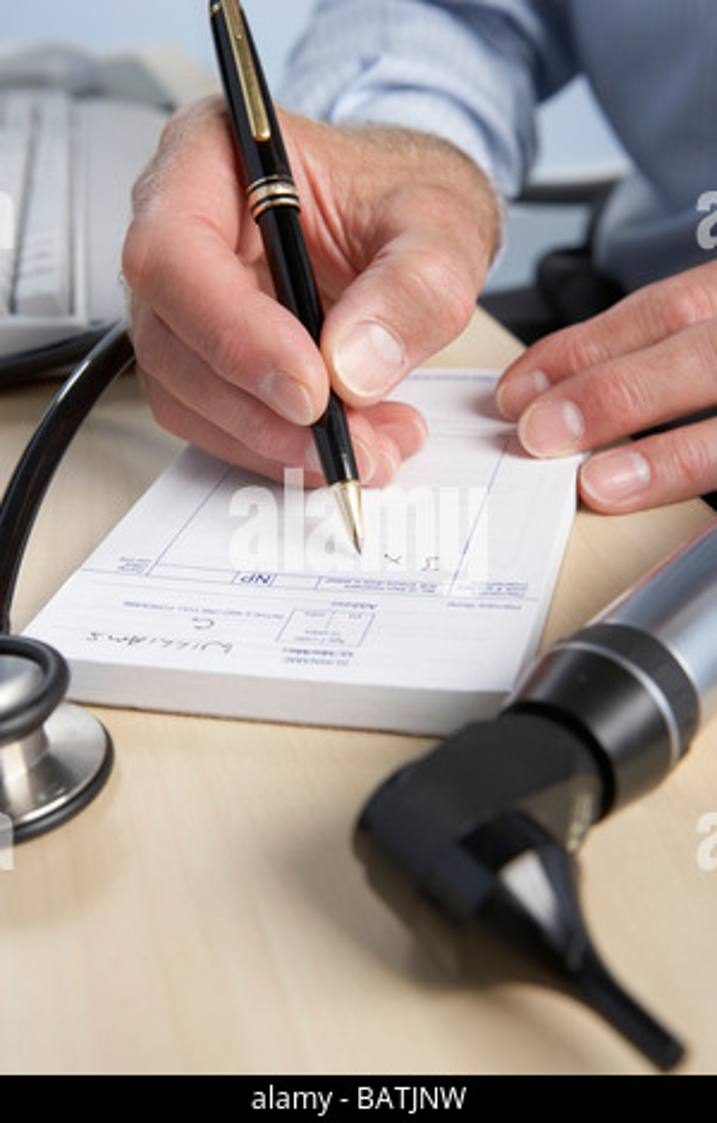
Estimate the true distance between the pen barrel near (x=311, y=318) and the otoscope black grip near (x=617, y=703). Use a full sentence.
From the pen barrel near (x=311, y=318) to the otoscope black grip near (x=617, y=703) it is 15.6 centimeters.
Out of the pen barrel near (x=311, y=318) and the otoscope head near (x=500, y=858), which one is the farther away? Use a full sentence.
Of the pen barrel near (x=311, y=318) and the otoscope head near (x=500, y=858), the one sitting further away is the pen barrel.
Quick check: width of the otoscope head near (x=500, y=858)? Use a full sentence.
Width-wise, the otoscope head near (x=500, y=858) comes in at 4.1 centimeters.
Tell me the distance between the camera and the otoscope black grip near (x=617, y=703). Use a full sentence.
In this image, the depth of the otoscope black grip near (x=617, y=703) is roughly 32.7 centimeters.
